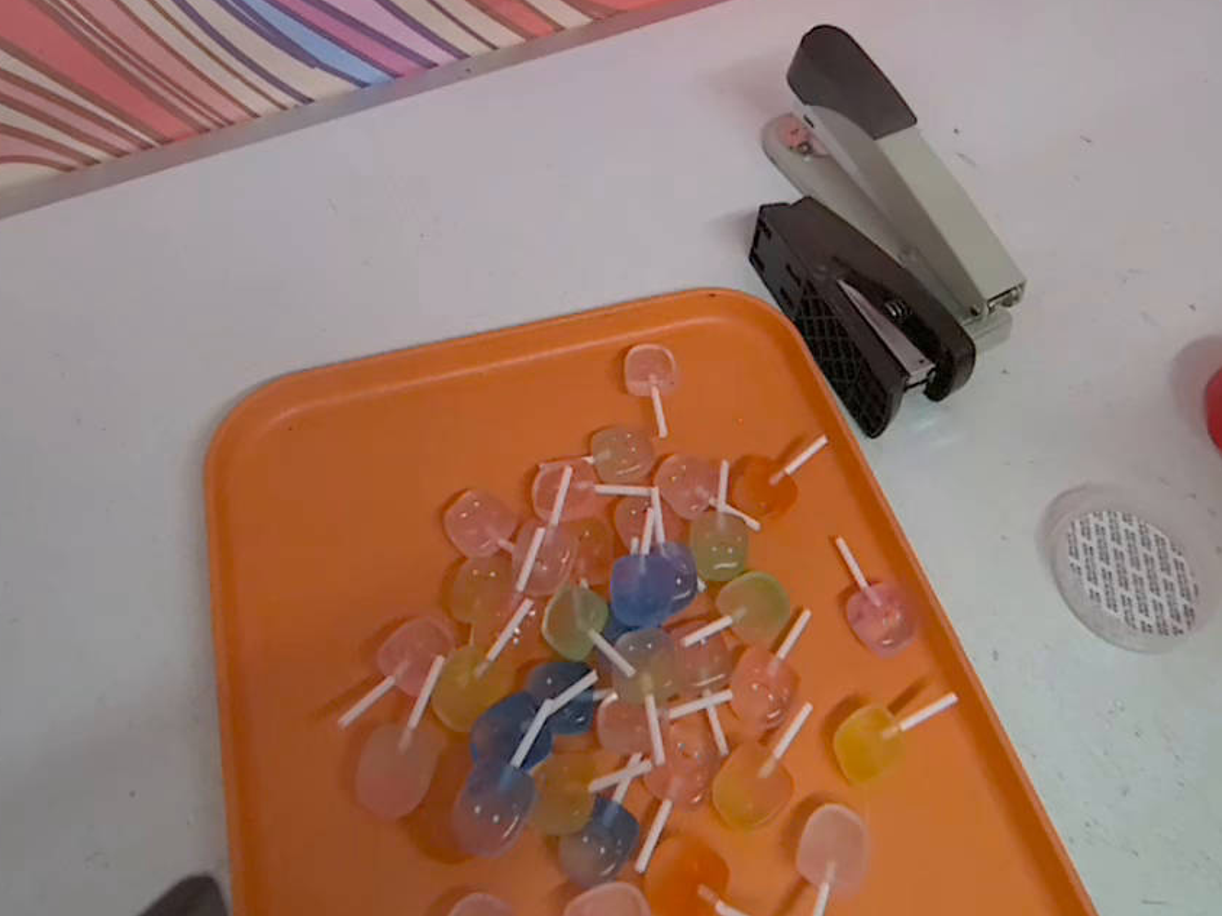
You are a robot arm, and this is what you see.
Which half of the picture would contain the stapler, right or left, after a flip that keeps the left and right edges where they are?
A. left
B. right
B
Would cropping away the right half of this picture keep the stapler in view?
A. no
B. yes
A
